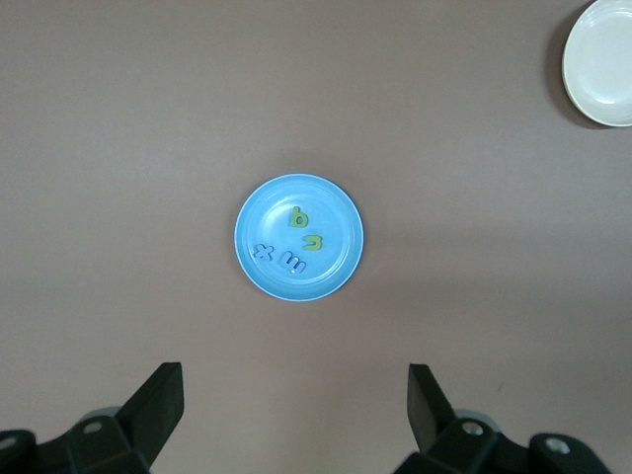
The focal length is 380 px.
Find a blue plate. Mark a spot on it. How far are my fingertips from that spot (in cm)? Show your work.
Where the fingertips would meet: at (295, 385), depth ≈ 16.4 cm
Blue plate: at (299, 234), depth ≈ 61.4 cm
Forward = object depth - fingertip depth = 61.4 - 16.4 = 45.0 cm
Right of the fingertips ≈ -2.1 cm
Down from the fingertips ≈ -7.3 cm
Distance = √(forward² + right² + down²) = √(45.0² + (-2.1)² + (-7.3)²) = 45.6 cm
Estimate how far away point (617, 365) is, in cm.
66.9
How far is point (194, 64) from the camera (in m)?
0.58
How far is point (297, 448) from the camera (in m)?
0.67
